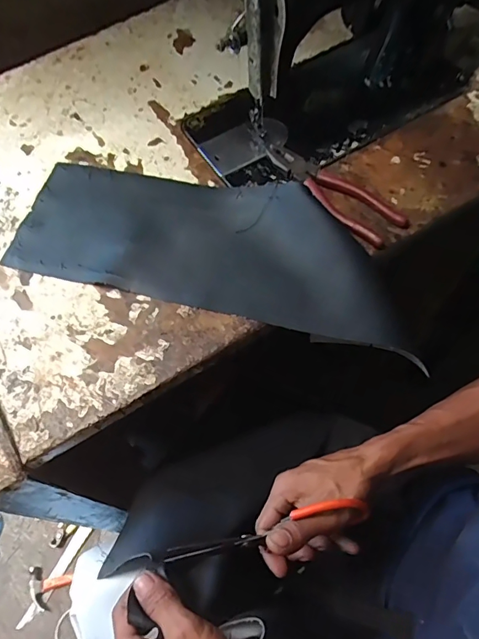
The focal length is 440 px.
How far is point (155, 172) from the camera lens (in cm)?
59.3

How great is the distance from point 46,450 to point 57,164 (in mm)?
378

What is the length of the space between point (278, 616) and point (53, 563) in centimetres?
76.4

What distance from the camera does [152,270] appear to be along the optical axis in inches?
20.32

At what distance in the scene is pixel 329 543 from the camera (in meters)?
0.381

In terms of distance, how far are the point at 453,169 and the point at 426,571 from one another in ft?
1.557

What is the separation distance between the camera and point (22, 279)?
52.4cm

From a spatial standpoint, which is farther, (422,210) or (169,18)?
(169,18)

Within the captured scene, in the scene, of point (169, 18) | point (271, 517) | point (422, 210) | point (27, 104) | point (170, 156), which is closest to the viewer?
point (271, 517)

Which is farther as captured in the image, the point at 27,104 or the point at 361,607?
the point at 27,104

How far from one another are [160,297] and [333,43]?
1.640 ft

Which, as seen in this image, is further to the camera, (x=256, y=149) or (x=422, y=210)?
(x=256, y=149)

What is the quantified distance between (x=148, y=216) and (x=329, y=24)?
41.3 centimetres

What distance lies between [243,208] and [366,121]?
0.221m

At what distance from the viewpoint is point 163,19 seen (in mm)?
738

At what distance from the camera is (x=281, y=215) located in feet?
1.725

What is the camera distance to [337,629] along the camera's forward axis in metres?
0.428

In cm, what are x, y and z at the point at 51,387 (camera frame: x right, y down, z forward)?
(-19.5, 7.2, 45.1)

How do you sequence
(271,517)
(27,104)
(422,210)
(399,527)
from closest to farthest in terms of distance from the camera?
(271,517) → (399,527) → (422,210) → (27,104)

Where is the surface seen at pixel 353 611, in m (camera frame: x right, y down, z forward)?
(0.119, 0.305, 0.426)

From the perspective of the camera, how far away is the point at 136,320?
1.596ft

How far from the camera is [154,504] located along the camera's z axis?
420mm

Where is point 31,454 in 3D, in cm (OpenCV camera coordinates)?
(-20.2, 13.2, 41.6)
